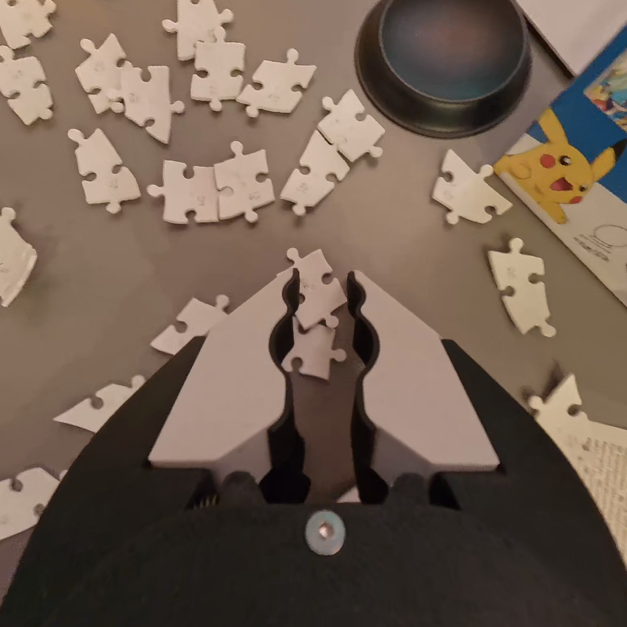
farther item, pixel 306,236 vs pixel 288,320:
pixel 306,236
nearer the camera, pixel 368,377 or pixel 447,480:
pixel 447,480
pixel 472,600 observed depth (cm):
4
estimated depth of pixel 519,276 (cm):
15
pixel 552,408 to pixel 472,600 straight line (cm):
13
estimated depth of pixel 552,408 (cm):
14
